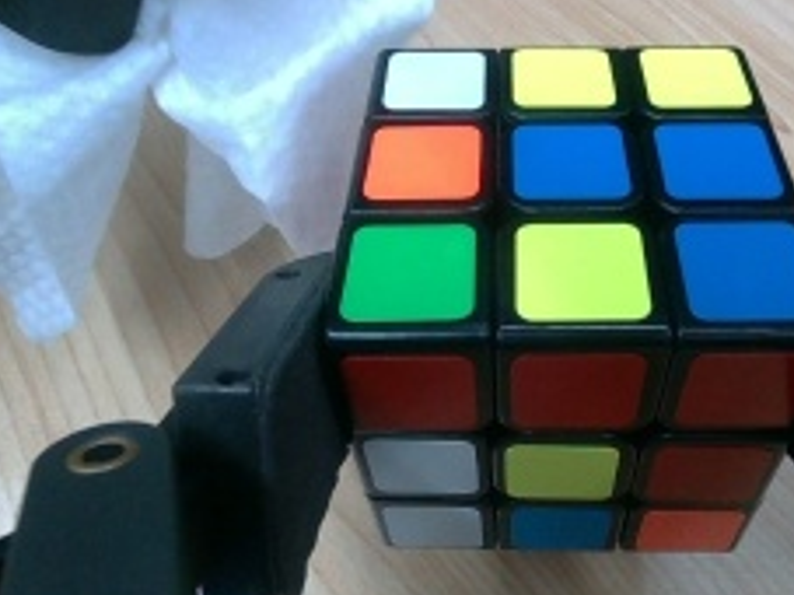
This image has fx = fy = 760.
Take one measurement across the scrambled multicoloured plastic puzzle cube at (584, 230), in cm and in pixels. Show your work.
Physical size ≈ 6.6 cm
Endpoints: (584, 50), (584, 547)
Size in the image = 547 - 50 = 497 px
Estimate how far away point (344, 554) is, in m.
0.153
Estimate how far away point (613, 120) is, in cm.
8.9
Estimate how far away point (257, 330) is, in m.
0.070
